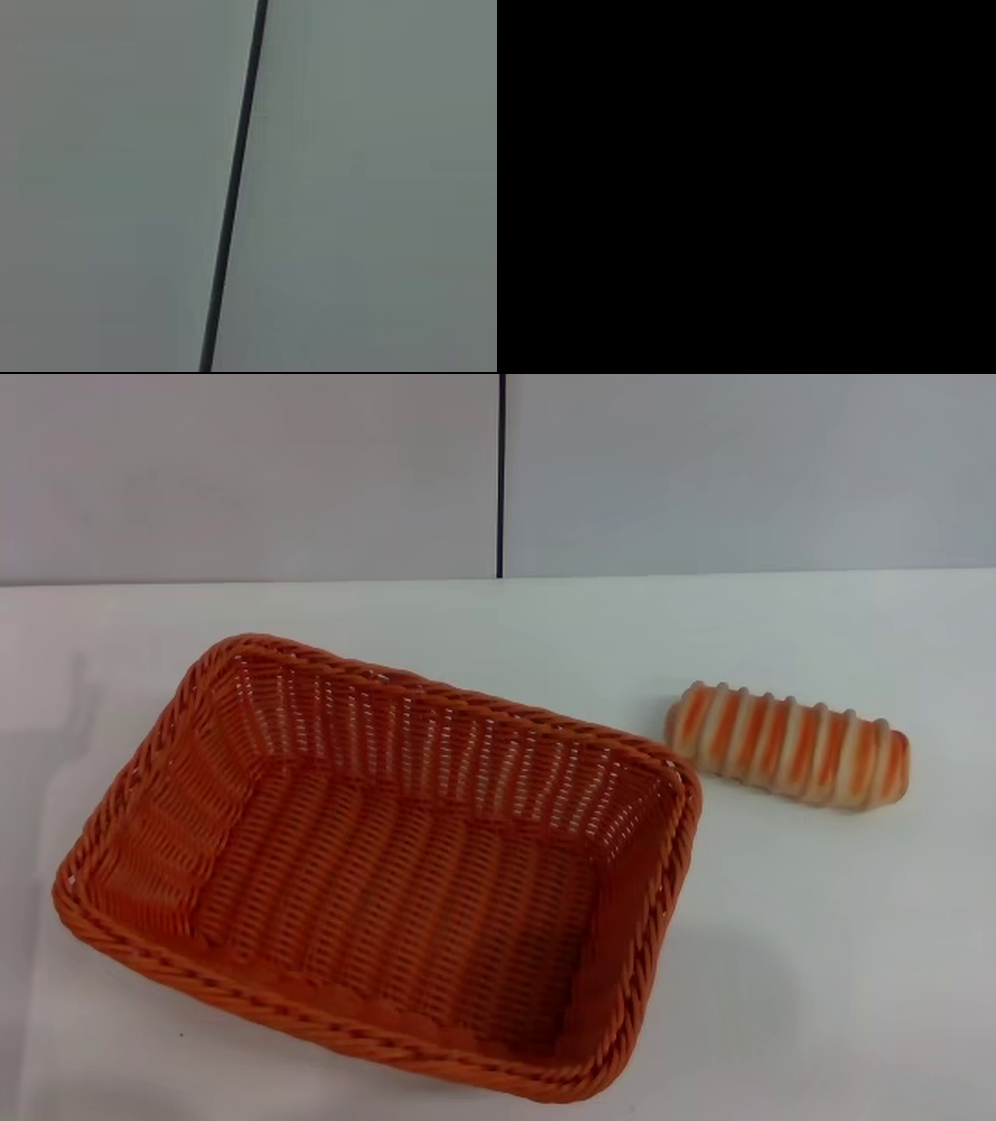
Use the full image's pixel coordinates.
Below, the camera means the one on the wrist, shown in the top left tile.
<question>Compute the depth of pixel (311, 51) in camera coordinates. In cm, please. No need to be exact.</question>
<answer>61 cm</answer>
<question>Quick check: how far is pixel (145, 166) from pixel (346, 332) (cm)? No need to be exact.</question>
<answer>14 cm</answer>
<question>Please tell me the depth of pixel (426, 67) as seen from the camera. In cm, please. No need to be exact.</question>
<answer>55 cm</answer>
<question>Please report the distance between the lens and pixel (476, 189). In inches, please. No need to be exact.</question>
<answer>20 in</answer>
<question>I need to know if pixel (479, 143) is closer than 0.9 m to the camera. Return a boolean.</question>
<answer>true</answer>
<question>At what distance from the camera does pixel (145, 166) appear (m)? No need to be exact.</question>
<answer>0.58 m</answer>
